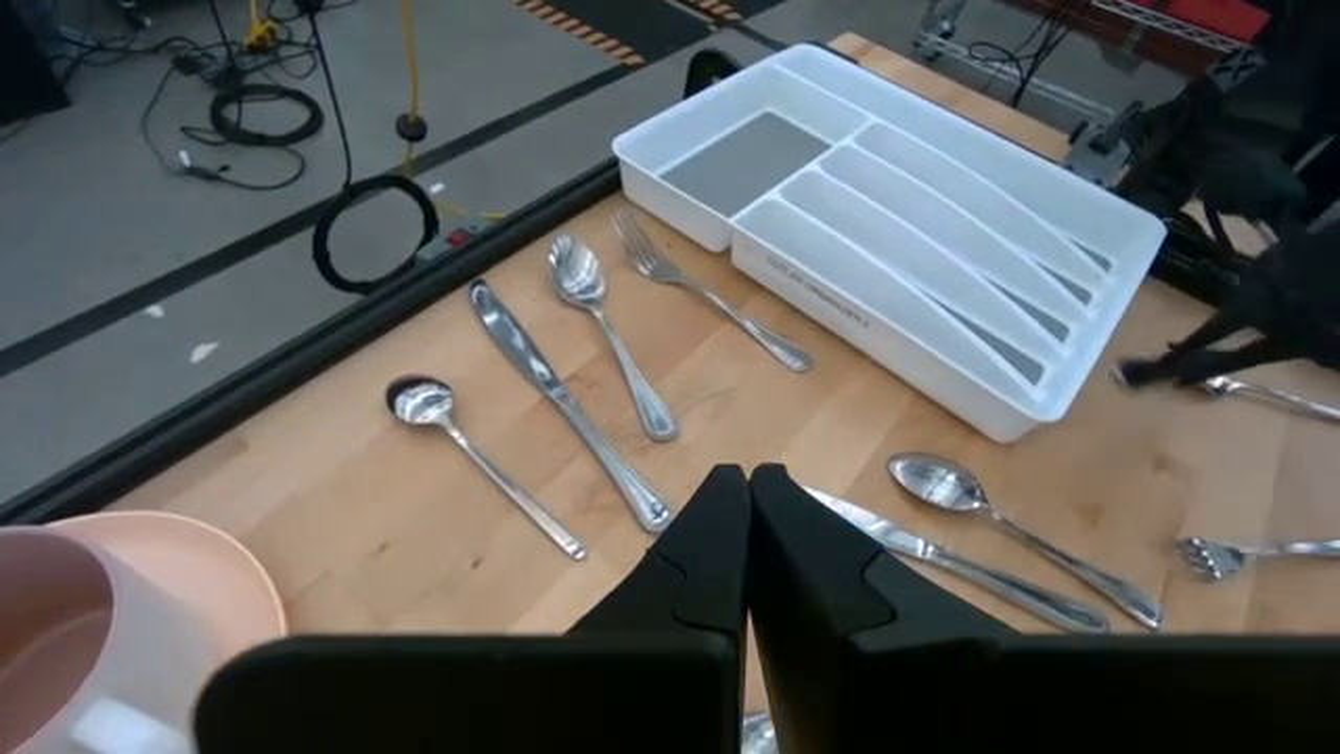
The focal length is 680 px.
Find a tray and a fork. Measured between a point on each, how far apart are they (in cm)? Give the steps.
Tray: at (901, 210), depth ≈ 58.9 cm
Fork: at (779, 348), depth ≈ 49.2 cm
Difference in the image plane ≈ 17.4 cm
Depth difference = 58.9 - 49.2 = 9.7 cm
Distance = √(difference in the image plane² + depth difference²) = √(17.4² + 9.7²) = 19.9 cm
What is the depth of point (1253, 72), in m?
0.498
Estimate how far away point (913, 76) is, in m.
0.789
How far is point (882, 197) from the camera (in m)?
0.593
